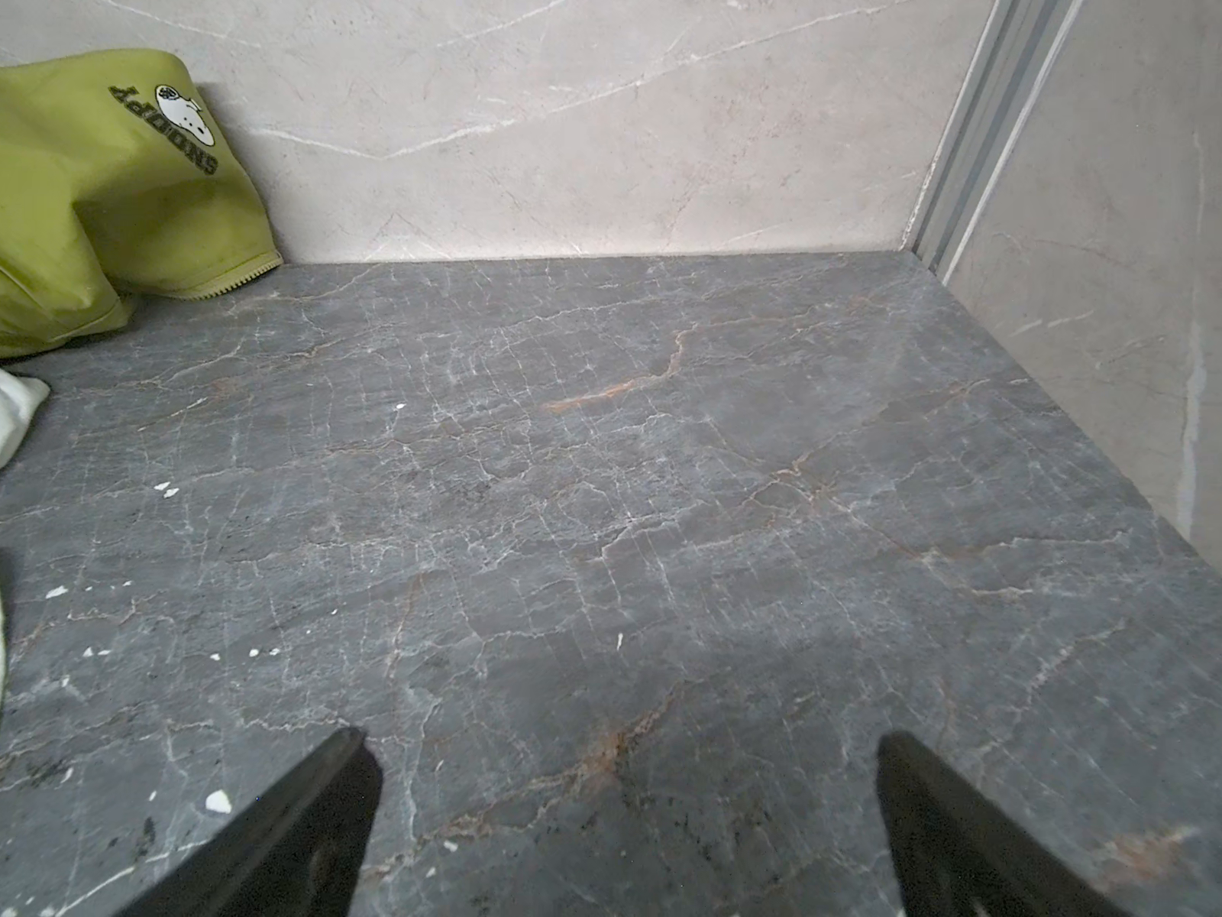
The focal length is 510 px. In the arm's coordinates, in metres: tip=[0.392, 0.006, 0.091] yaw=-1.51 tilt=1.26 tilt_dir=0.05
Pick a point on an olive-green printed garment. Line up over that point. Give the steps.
Olive-green printed garment: pixel (43, 199)
Going straight down, the gripper lands at: (616, 854)
Error right in the picture: about -0.301 m
Error up in the picture: about 0.253 m
Picture right, in the arm's axes = (cos(yaw), sin(yaw)) = (cos(-1.51), sin(-1.51)) = (0.061, -0.998)
Picture up, in the arm's axes = (-sin(yaw), cos(yaw)) = (0.998, 0.061)
Move = error right * picture right + error up * picture up = -0.301 * (0.061, -0.998) + 0.253 * (0.998, 0.061) = (0.234, 0.316) m
Goal = tip + move = (0.392, 0.006) + (0.234, 0.316) = (0.626, 0.322) m
Distance to move = sqrt(0.234^2 + 0.316^2) = 0.393 m
Already lined up (within 0.02 m)? 0.393 >= 0.02, so no
